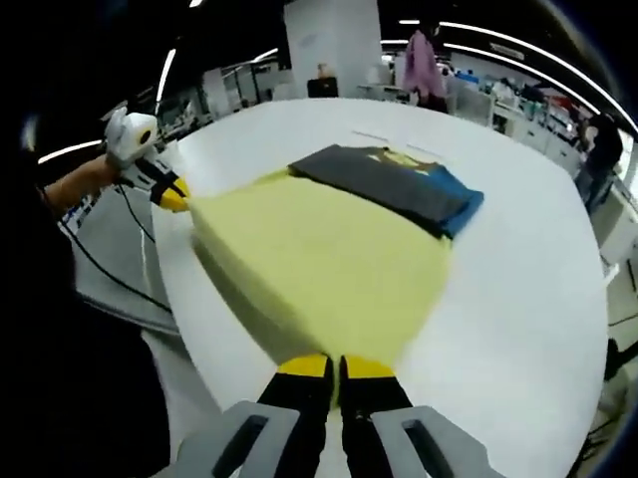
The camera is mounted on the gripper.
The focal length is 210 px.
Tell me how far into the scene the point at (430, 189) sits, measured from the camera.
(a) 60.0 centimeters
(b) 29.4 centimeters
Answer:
(b) 29.4 centimeters
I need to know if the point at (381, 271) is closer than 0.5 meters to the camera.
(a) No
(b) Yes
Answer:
(b) Yes
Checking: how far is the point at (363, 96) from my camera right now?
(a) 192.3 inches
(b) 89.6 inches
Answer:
(b) 89.6 inches
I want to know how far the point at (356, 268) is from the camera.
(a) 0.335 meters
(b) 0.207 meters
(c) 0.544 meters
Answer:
(b) 0.207 meters
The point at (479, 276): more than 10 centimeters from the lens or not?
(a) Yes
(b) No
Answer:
(a) Yes
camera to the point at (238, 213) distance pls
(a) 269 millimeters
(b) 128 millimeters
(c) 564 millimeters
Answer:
(a) 269 millimeters
